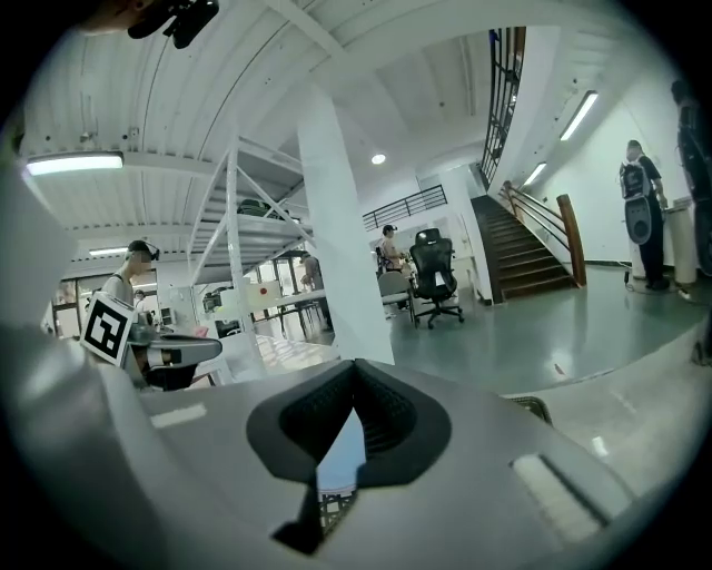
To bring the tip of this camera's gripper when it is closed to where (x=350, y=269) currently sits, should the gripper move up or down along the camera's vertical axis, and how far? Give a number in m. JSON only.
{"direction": "up", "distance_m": 0.125}

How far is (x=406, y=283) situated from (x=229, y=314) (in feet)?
6.107

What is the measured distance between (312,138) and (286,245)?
803 mm

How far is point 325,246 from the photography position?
90.1cm

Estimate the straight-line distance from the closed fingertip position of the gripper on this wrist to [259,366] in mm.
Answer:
654

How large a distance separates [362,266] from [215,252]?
40.21 inches

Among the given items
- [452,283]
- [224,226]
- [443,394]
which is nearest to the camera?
[443,394]

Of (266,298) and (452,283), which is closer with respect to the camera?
(266,298)

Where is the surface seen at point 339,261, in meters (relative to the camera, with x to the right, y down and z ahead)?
(-0.086, -0.120, 0.885)

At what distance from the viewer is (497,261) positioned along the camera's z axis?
2029mm

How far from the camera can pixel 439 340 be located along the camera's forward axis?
163.0cm

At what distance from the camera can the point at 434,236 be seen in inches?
71.72

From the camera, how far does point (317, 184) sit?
0.893 metres

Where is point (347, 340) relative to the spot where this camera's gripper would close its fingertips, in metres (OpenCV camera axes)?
(-0.040, 0.252, 0.788)

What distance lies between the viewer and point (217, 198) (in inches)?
38.36

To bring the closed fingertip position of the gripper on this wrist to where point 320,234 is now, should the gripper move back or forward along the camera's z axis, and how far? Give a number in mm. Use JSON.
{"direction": "forward", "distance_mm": 797}

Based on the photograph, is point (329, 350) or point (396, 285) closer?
point (329, 350)

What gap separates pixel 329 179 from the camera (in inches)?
34.09

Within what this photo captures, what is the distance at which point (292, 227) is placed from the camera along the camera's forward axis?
960 millimetres

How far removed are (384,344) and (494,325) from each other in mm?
1422

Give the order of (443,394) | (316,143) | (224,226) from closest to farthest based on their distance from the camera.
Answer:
1. (443,394)
2. (224,226)
3. (316,143)

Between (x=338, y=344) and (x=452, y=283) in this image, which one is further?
(x=452, y=283)

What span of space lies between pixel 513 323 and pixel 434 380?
6.796ft

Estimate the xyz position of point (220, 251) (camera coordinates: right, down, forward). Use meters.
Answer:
(-0.940, -0.229, 0.987)

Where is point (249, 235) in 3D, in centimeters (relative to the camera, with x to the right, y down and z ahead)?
(-62.7, -28.6, 88.7)

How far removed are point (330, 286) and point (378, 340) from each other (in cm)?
39.7

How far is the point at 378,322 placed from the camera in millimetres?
923
